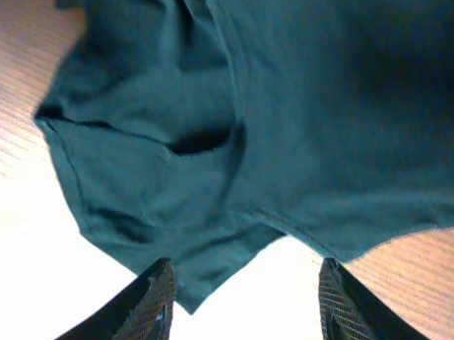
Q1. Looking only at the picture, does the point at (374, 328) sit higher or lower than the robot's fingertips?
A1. lower

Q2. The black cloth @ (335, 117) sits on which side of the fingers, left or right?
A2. right

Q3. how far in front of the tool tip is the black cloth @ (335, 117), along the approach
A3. approximately 4 in

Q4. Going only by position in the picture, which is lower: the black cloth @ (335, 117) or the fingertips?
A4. the fingertips

